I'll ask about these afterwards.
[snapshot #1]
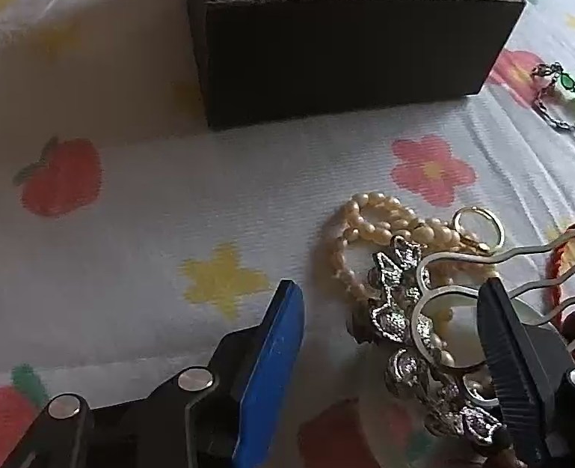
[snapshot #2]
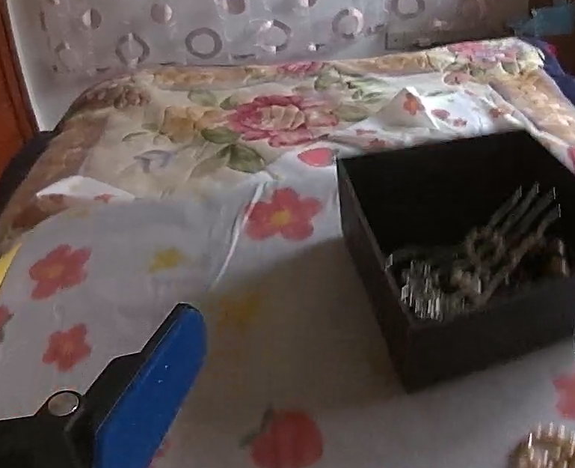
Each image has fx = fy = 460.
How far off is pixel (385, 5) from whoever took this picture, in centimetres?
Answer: 184.2 centimetres
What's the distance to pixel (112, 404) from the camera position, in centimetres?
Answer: 7.5 centimetres
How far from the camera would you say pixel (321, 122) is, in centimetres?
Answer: 100.4 centimetres
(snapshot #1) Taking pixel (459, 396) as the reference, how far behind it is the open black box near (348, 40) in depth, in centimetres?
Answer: 4.4 centimetres
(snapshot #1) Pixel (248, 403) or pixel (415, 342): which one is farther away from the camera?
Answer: pixel (415, 342)
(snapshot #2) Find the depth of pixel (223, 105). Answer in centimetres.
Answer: 112.7 centimetres
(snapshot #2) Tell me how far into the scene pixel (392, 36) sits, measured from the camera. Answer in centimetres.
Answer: 194.5 centimetres
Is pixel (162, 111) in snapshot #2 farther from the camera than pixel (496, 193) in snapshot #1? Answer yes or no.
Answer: yes
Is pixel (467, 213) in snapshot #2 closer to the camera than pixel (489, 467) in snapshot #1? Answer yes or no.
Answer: no
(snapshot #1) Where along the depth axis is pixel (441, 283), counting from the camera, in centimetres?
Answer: 13.8 centimetres
